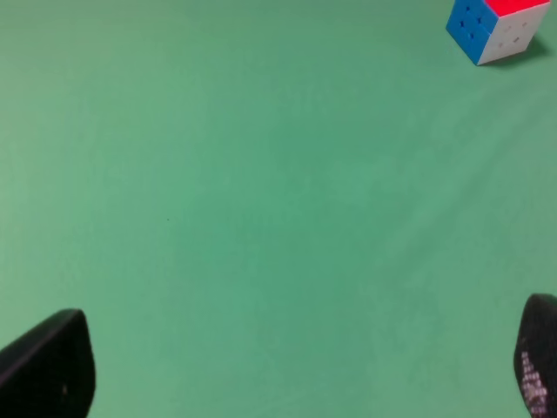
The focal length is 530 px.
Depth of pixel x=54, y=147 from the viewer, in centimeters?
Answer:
approx. 43.3 cm
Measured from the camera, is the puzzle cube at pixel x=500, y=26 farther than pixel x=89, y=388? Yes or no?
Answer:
yes
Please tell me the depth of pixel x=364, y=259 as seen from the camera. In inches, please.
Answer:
approx. 15.3 in
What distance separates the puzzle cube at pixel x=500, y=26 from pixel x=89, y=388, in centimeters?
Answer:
approx. 46.9 cm
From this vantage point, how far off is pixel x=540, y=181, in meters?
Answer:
approx. 0.428 m
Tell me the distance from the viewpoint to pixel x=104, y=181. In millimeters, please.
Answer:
approx. 417 mm
